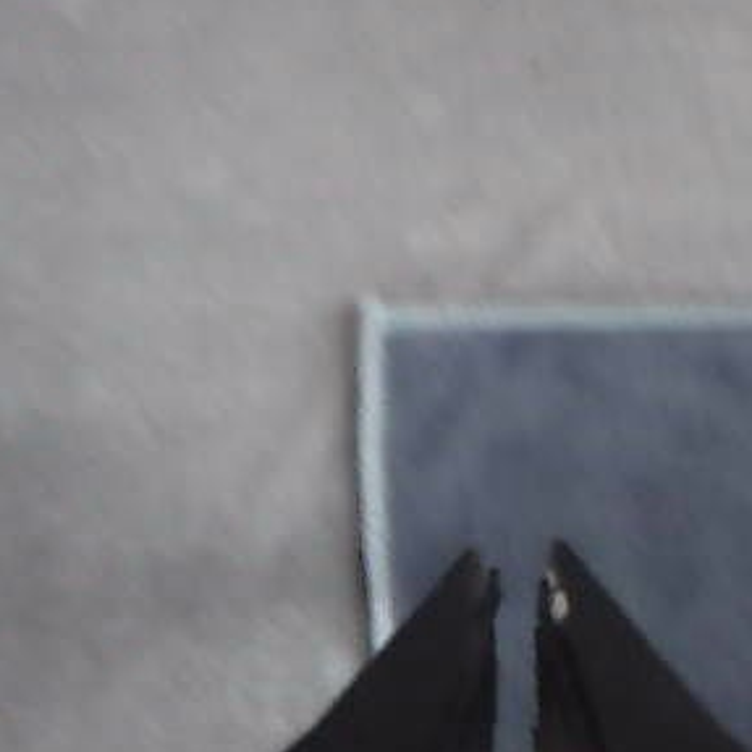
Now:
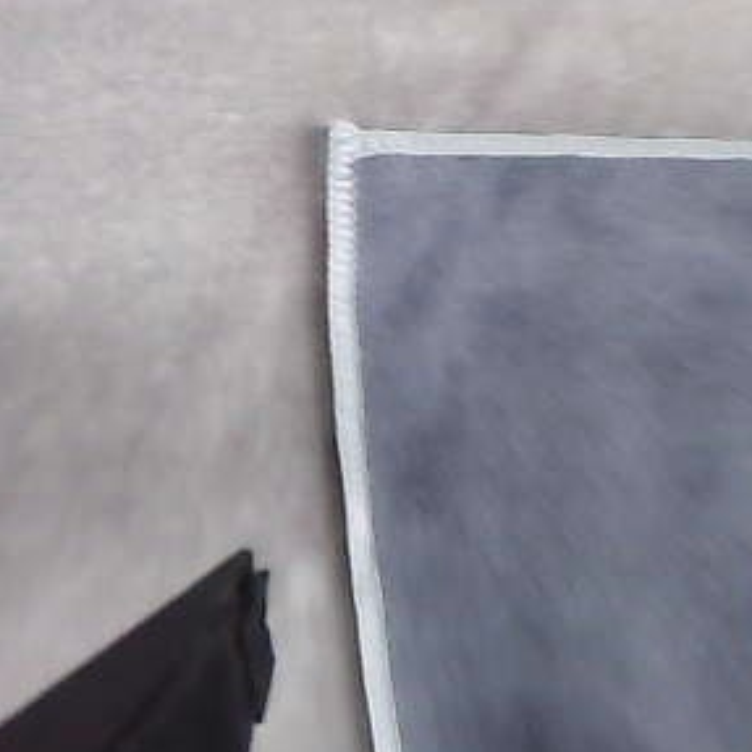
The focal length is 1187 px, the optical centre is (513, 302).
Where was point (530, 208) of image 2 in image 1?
[532, 366]
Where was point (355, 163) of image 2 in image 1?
[383, 336]
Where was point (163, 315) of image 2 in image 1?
[228, 458]
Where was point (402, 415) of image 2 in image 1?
[420, 537]
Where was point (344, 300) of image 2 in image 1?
[373, 444]
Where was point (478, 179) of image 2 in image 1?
[487, 344]
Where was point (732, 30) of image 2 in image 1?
[704, 218]
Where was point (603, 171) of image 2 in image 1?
[593, 336]
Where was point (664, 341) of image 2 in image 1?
[647, 476]
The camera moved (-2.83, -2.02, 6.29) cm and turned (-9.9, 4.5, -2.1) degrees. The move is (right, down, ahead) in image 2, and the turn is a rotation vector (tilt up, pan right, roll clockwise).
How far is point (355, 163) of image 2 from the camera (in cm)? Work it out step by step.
Same point in image 1: (383, 336)
Lens distortion: small
With the camera's turn undone = (383, 336) rotated by (9.9, -4.5, 2.1) degrees = (288, 122)
Disparity in x = 288 − 355 = -67 px
Pixels from centre = 288 − 513 = -225 px
Depth = (focal length × move right − pixels from centre × move ahead) / disparity = (1187 × (-2.83) − (-225) × 6.29) / (-67) = (-3359.21 − (-1415.25)) / (-67) = -1943.96 / (-67) = 29.0 cm
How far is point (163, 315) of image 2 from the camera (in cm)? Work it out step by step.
Same point in image 1: (228, 458)
Lens distortion: small
With the camera's turn undone = (228, 458) rotated by (9.9, -4.5, 2.1) degrees = (128, 241)
Disparity in y = 241 − 315 = -74 px
Pixels from centre = 241 − 302 = -61 px
Depth = (focal length × move down − pixels from centre × move ahead) / disparity = (1187 × (-2.02) − (-61) × 6.29) / (-74) = (-2397.74 − (-383.69)) / (-74) = -2014.05 / (-74) = 27.2 cm
